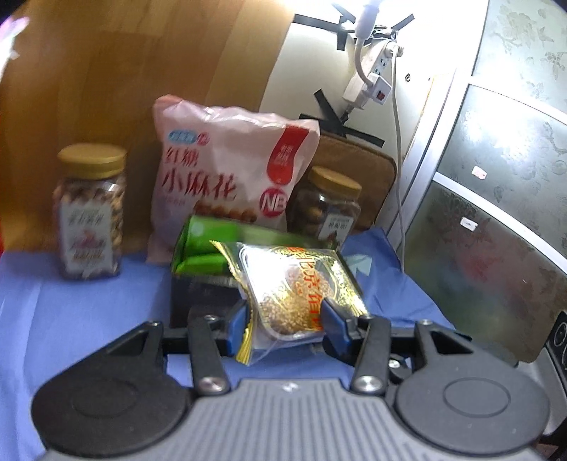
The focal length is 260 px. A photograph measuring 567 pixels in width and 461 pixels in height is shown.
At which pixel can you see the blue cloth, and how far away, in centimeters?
(89, 319), 21.6 centimeters

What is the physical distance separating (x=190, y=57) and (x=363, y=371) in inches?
14.94

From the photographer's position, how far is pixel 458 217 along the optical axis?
1.682 ft

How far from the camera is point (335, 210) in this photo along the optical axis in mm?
409

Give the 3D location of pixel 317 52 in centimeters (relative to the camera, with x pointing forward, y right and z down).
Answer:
(35.5, 4.5, -31.8)

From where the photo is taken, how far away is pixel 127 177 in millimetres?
313

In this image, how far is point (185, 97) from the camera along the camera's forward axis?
300 mm

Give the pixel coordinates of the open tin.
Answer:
[198,255]

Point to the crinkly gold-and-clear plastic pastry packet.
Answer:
(296, 284)

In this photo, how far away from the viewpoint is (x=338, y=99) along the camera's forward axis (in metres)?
0.423

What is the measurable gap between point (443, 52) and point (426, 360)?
29.92 inches

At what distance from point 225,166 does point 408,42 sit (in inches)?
19.93

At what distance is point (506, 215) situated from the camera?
0.417 m

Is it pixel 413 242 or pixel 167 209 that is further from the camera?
pixel 413 242

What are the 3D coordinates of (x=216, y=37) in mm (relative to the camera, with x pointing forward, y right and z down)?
(267, -99, -278)

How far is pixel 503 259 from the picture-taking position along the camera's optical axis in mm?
424

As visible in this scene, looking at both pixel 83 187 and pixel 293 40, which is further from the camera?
pixel 293 40

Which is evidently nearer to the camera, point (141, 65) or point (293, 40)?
point (141, 65)

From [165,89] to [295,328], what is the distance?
0.332m

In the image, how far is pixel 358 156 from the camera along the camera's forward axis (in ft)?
1.628
